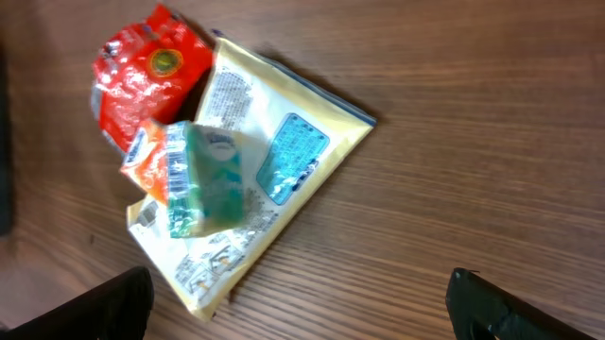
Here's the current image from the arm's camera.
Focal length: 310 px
The off-center distance of the orange pack at pixel column 144, row 168 from the gripper centerline is 12.7 cm to the left.
The gap from the gripper tips to the red packet at pixel column 154, row 59 is around 24.6 cm.
In the pointing direction, the distance still to close between the jaws and the orange pack at pixel column 144, row 168 is 15.3 cm.
